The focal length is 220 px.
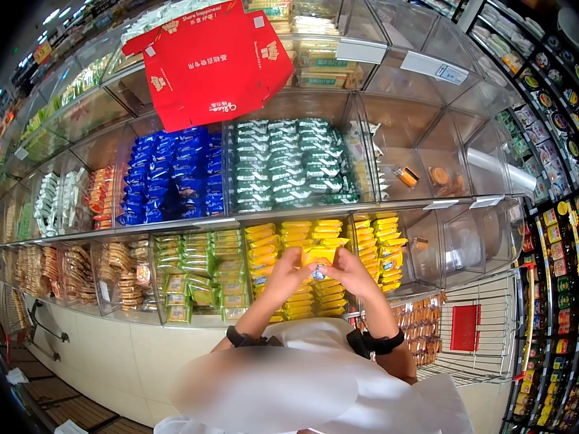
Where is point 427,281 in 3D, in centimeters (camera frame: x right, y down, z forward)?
(53.4, 24.9, 72.0)

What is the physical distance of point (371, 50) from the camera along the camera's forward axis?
31.2 cm

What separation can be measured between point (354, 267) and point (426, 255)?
23.54 inches

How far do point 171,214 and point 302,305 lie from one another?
0.412 m

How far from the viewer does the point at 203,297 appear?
58.8cm

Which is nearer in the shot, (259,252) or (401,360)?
(401,360)

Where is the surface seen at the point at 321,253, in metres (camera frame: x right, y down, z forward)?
(0.056, 0.064, 0.387)

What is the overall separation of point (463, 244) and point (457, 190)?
324mm

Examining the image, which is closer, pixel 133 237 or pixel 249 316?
pixel 249 316

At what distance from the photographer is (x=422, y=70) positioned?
333mm

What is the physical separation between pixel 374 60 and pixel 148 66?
0.434 m

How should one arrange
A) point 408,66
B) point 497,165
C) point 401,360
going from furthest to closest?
point 497,165 → point 408,66 → point 401,360

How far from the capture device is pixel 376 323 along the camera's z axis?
33.7cm

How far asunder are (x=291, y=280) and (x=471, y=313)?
91.3 cm

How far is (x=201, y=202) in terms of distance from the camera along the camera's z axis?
19.54 inches

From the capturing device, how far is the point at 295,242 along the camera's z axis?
22.82 inches

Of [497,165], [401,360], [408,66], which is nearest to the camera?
[401,360]

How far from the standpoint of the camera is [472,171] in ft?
2.152

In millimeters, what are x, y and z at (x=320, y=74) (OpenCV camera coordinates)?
(64, -316, 414)

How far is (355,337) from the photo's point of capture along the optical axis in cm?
36.8

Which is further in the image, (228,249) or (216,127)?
(228,249)

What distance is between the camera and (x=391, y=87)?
0.629m

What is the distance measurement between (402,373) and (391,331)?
8.6 centimetres
